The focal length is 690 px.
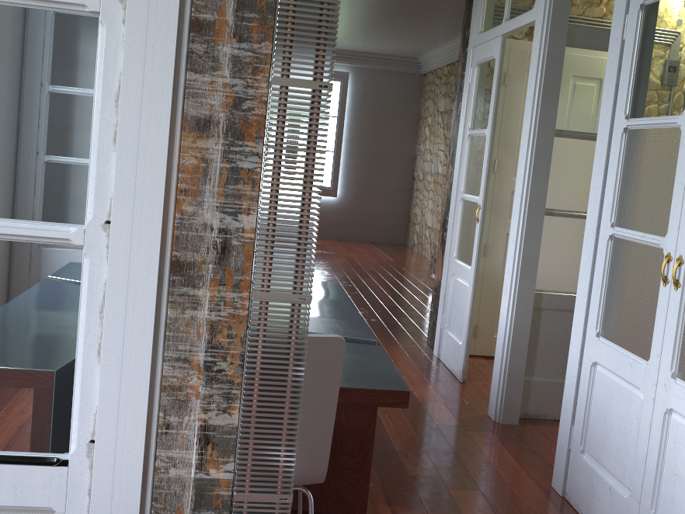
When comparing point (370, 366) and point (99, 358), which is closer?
point (99, 358)

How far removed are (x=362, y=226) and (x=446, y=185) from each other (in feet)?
20.0

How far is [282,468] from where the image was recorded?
4.43ft

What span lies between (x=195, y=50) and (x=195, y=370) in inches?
23.7

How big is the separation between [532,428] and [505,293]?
740mm

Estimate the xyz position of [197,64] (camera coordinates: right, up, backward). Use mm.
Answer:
(-265, 353, -1232)

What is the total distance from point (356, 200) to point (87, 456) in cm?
989

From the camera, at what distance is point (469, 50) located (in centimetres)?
470

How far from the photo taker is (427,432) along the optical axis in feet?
11.8

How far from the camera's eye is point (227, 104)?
1.25 m

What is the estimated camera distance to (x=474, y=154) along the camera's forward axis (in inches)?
178

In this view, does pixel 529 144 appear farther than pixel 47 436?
Yes

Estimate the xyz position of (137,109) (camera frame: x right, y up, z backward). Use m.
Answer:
(-0.38, 0.27, -1.24)

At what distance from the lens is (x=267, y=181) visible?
4.13 ft

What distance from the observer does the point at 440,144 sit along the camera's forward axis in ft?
31.8

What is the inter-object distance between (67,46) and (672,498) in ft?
7.46

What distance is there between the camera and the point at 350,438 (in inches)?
104

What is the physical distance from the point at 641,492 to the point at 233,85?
2.10 metres

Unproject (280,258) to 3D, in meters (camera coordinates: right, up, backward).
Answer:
(-0.12, 0.00, -1.31)

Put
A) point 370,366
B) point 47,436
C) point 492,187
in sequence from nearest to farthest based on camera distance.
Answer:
point 47,436 < point 370,366 < point 492,187

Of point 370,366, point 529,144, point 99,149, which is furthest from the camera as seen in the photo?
point 529,144

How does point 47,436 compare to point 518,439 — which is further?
point 518,439

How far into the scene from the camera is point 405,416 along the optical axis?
3.78 meters
